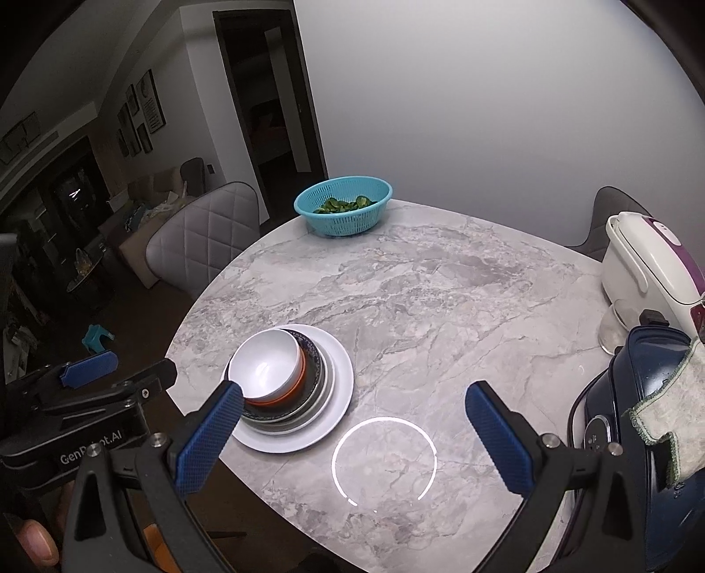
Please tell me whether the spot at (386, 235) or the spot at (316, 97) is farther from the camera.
The spot at (316, 97)

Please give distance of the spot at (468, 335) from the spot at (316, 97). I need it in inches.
Approximately 50.1 in

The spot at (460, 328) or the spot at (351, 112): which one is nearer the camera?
The spot at (460, 328)

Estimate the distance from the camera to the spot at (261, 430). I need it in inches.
Approximately 12.7 in

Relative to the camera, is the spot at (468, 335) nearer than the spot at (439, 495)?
No

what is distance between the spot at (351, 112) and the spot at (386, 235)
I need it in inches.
Approximately 31.4 in

